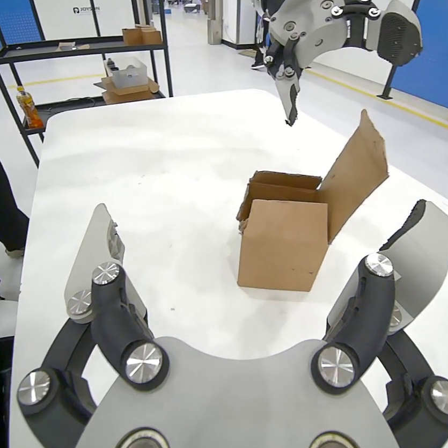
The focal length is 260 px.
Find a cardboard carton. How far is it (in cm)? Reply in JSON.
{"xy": [288, 217], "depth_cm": 23.4}
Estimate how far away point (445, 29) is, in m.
2.101
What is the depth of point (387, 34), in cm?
21.6
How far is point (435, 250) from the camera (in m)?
0.074
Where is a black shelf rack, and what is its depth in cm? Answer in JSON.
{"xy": [43, 49], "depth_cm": 119.4}
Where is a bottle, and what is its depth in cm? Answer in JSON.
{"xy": [23, 96], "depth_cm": 109.9}
